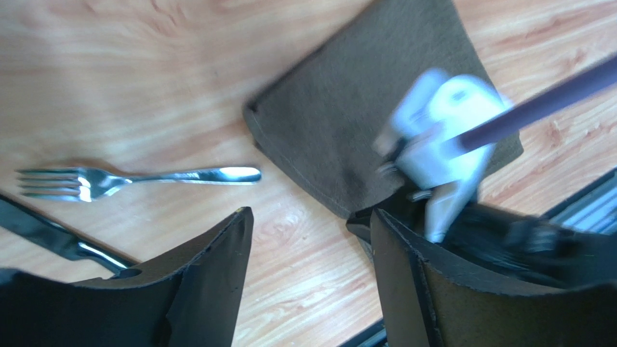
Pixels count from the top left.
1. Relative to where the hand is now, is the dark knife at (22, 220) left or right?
Left
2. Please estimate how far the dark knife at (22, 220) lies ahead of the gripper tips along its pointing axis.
30mm
